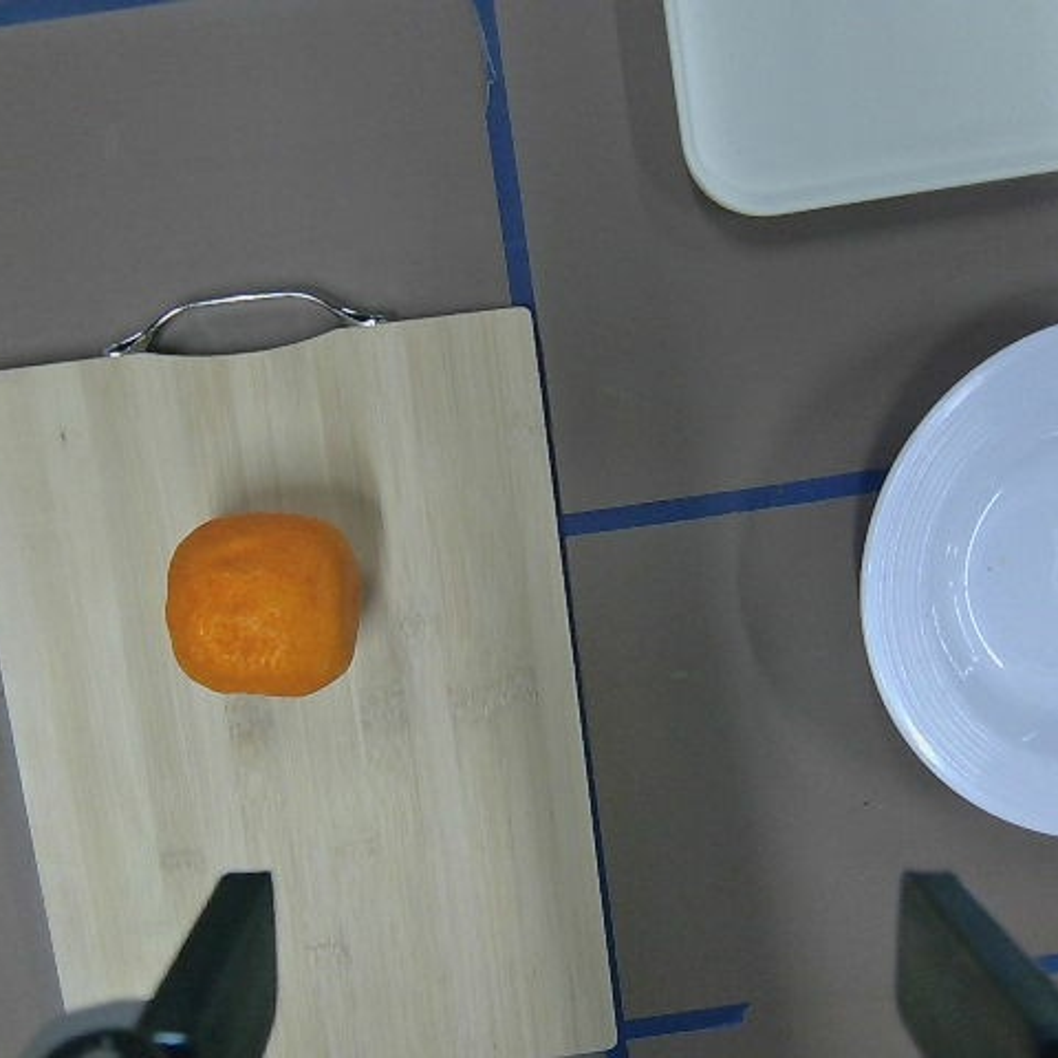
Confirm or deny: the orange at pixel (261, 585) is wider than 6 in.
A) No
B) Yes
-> A
